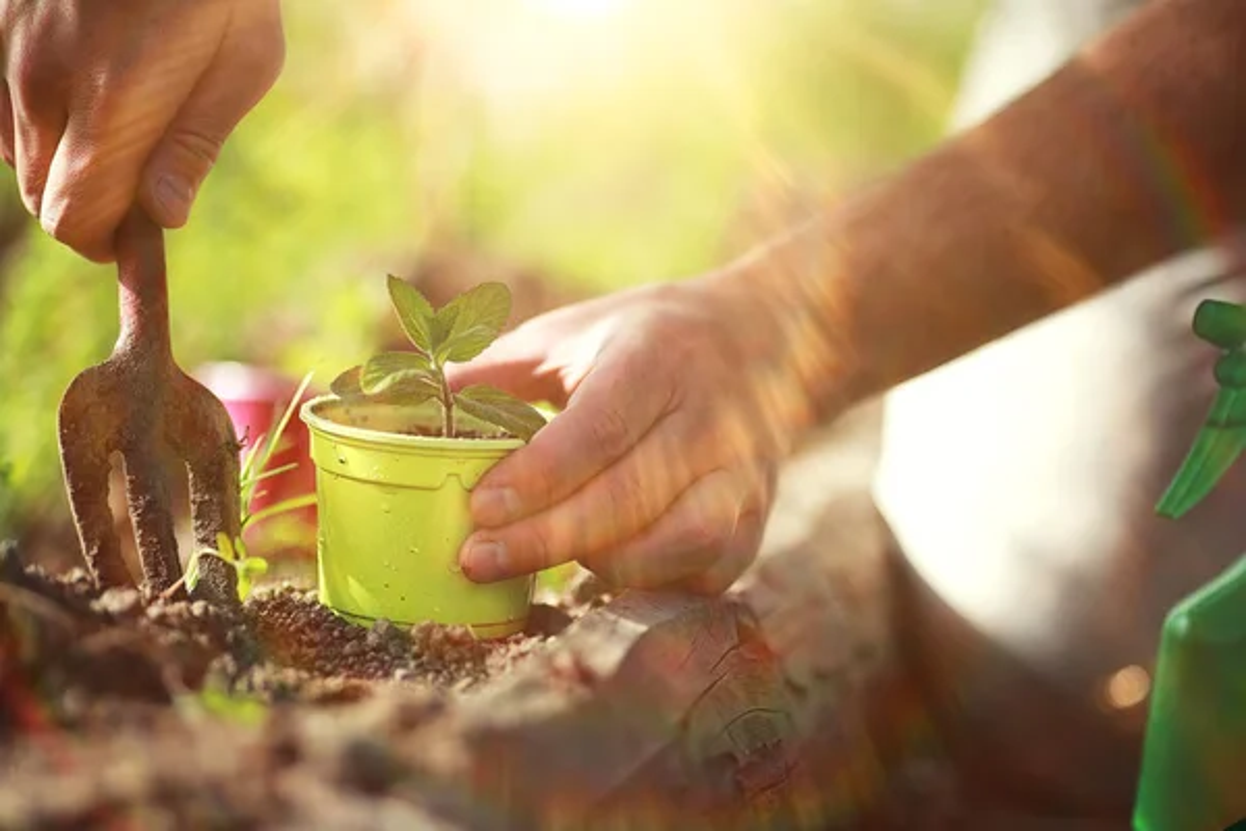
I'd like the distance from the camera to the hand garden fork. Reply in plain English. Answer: It's about 725 mm away.
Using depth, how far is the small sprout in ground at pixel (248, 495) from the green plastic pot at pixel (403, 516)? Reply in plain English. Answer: Around 133 mm.
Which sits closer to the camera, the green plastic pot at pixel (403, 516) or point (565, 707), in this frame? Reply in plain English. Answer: point (565, 707)
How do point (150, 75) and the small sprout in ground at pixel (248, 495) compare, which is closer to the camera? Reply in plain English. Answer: The nearer one is point (150, 75).
